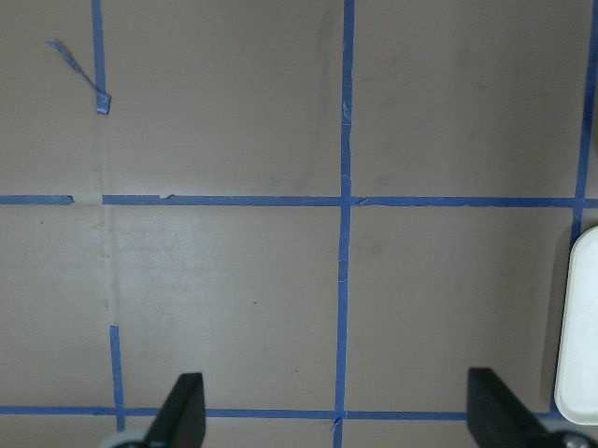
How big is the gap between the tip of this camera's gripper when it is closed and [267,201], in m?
0.302

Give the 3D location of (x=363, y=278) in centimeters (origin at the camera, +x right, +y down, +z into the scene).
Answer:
(6.6, 5.8, 46.0)

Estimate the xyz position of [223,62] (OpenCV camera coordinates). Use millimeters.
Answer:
(-75, -159, 425)

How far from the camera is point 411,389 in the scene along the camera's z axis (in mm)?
481

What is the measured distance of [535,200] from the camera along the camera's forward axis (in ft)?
1.458

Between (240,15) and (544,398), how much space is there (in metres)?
0.518

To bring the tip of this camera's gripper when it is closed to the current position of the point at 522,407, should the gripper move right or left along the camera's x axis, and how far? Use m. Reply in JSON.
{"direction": "right", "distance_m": 0.049}

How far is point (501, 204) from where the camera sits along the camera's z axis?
44.6cm

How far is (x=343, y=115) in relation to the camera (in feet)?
1.418

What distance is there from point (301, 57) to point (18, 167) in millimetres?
309

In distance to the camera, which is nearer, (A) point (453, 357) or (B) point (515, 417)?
(B) point (515, 417)

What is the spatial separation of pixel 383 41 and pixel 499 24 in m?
0.112

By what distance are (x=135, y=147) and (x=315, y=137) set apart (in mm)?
182

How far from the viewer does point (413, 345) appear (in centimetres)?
47.2

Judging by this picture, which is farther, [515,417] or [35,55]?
[35,55]

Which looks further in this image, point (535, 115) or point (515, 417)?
point (535, 115)

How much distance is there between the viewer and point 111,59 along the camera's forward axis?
16.74 inches

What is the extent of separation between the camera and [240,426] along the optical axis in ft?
1.608

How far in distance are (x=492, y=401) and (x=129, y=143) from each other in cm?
41.0

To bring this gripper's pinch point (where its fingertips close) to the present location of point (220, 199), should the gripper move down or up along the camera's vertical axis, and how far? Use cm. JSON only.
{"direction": "up", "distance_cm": 8.3}

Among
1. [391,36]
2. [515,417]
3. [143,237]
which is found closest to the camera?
[515,417]

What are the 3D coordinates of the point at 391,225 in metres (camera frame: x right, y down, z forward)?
(0.093, 0.001, 0.450)

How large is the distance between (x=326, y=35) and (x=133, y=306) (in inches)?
13.51

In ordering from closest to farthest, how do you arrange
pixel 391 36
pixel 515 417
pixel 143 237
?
1. pixel 515 417
2. pixel 391 36
3. pixel 143 237

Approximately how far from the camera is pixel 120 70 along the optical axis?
0.427 m

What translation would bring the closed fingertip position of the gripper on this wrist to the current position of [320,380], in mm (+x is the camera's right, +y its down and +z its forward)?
(10, 115, 320)

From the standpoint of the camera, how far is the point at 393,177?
0.442 metres
